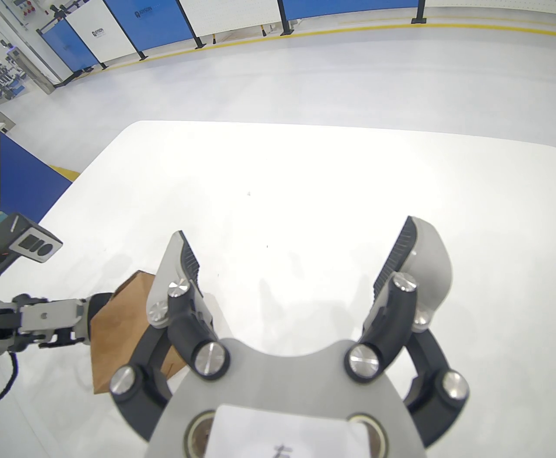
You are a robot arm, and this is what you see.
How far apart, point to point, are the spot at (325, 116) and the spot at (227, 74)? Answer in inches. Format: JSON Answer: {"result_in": 62.5}
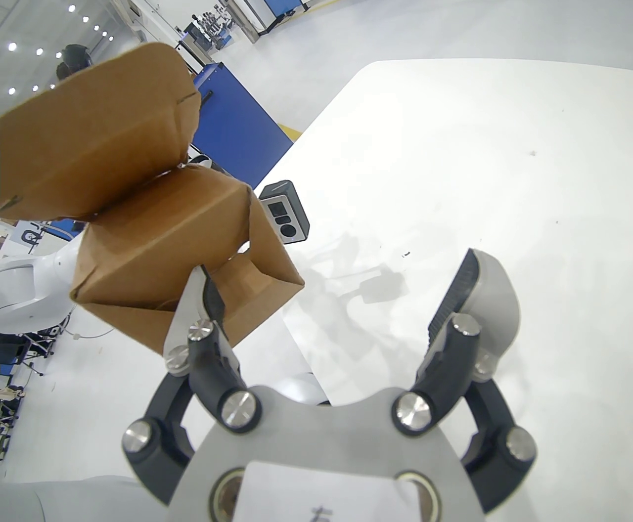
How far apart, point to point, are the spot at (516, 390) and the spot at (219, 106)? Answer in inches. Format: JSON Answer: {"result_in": 59.6}
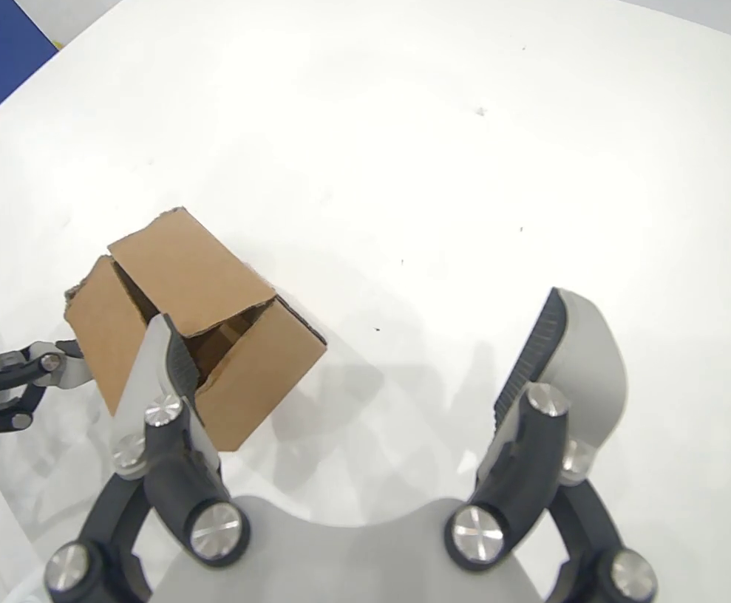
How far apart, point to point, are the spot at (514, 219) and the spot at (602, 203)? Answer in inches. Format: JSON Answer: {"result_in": 2.2}
